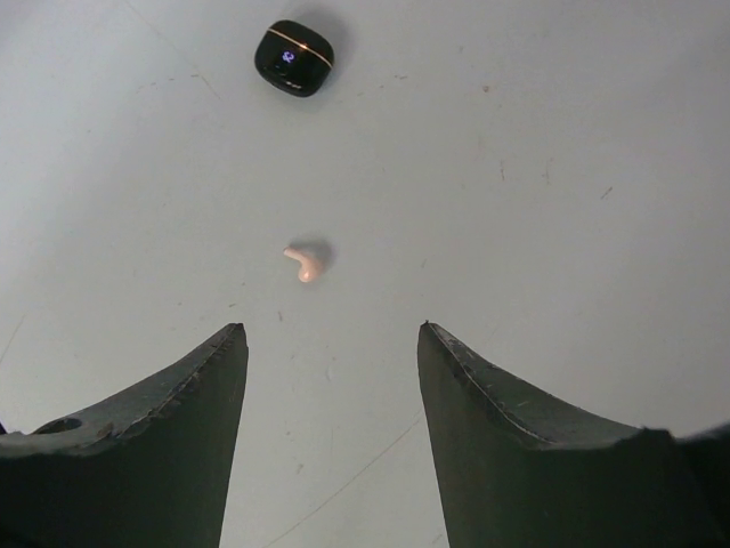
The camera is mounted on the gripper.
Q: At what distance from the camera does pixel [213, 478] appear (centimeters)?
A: Its depth is about 10.6 centimeters.
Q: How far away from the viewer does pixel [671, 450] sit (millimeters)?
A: I'd estimate 44 millimeters.
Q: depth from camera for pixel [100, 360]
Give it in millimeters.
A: Estimated at 371 millimeters.
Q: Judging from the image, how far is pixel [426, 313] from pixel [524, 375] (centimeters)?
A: Around 7.6 centimeters.
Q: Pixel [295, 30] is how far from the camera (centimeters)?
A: Its depth is about 33.4 centimeters.
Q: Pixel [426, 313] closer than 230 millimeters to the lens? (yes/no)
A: no
